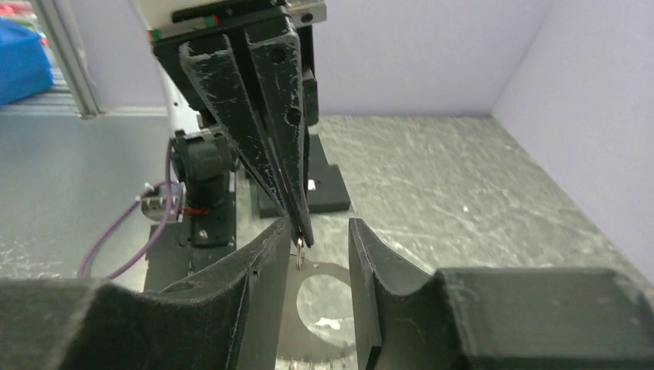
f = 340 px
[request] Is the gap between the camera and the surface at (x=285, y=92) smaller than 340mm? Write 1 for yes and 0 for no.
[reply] 1
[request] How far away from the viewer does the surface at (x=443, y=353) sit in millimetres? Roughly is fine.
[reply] 37
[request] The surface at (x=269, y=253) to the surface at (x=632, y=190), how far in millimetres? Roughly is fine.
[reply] 769
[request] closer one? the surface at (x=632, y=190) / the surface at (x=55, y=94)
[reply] surface at (x=632, y=190)
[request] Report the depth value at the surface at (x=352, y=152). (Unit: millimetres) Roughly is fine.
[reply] 732
